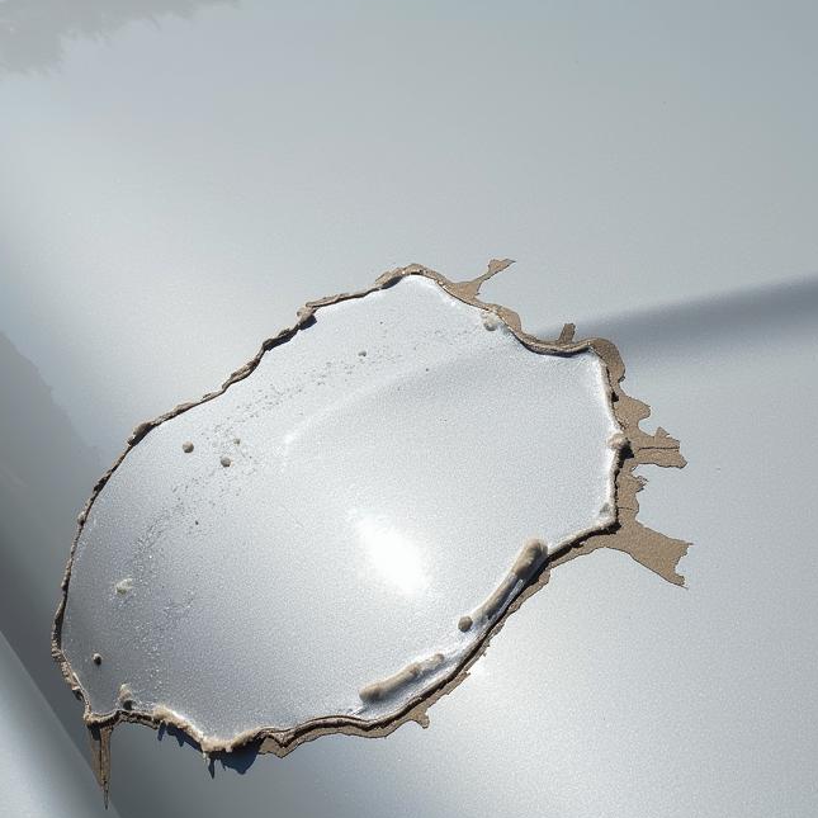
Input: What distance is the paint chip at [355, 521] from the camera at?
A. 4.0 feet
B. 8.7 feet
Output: A.
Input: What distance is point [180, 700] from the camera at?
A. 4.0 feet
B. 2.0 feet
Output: A.
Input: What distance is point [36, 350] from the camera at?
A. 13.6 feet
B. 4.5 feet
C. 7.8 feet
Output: B.
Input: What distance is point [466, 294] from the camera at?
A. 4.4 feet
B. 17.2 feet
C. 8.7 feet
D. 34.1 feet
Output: A.
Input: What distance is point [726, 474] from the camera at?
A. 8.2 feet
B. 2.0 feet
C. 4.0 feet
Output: C.
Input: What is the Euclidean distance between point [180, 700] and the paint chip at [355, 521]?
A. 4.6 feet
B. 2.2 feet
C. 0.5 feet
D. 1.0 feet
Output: C.
